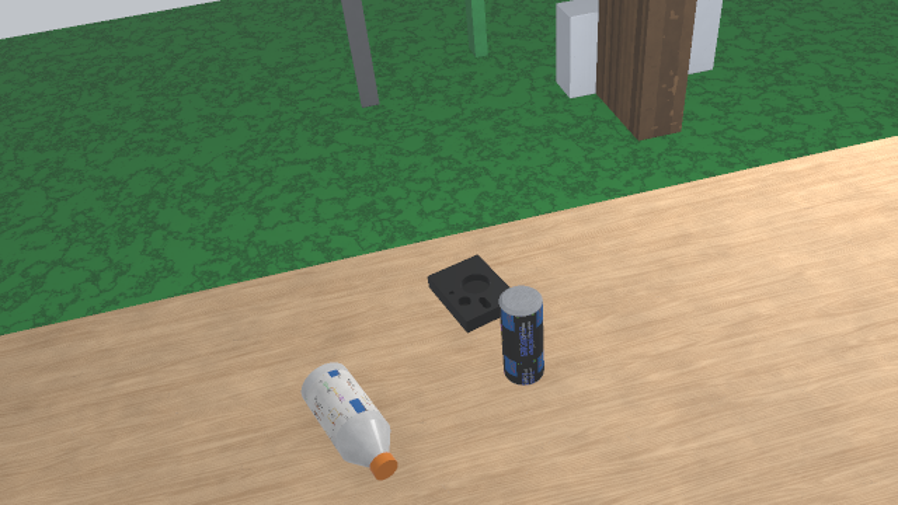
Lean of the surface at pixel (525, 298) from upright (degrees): 90
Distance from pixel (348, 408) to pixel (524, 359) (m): 0.22
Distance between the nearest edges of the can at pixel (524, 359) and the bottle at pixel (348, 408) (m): 0.17
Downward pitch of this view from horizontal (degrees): 39
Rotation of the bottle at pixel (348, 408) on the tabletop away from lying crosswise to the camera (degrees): 56
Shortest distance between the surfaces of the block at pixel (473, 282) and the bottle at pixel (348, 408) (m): 0.18
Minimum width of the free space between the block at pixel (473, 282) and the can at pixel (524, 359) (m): 0.08
